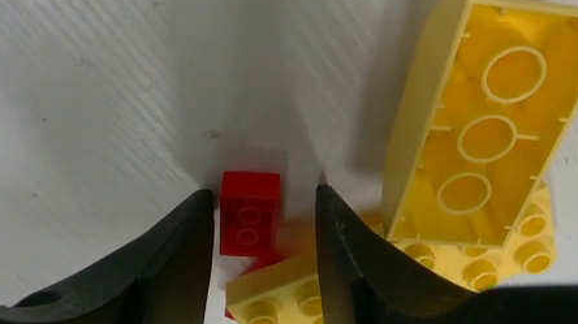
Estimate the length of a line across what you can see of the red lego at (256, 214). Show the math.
Physical span ≈ 1.7 cm
Edge pixels: (220, 214), (280, 214)
Apparent span = 280 − 220 = 60 px
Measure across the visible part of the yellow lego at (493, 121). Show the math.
Physical span ≈ 3.6 cm
Edge pixels: (408, 78), (553, 151)
Apparent span = √((553 − 408)² + (151 − 78)²) = 162 px
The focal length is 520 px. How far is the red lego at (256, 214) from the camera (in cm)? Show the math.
Distance from the camera = focal length × physical span ÷ apparent span = 520 × 1.7 ÷ 60 = 14.7 cm
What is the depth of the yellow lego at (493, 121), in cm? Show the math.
Distance from the camera = focal length × physical span ÷ apparent span = 520 × 3.6 ÷ 162 = 11.6 cm
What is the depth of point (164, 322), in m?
0.089
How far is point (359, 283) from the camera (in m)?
0.079
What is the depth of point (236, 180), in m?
0.143
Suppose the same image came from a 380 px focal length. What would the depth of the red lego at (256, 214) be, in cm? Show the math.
Distance from the camera = focal length × physical span ÷ apparent span = 380 × 1.7 ÷ 60 = 10.8 cm
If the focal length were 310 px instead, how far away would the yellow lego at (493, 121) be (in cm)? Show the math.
Distance from the camera = focal length × physical span ÷ apparent span = 310 × 3.6 ÷ 162 = 6.9 cm
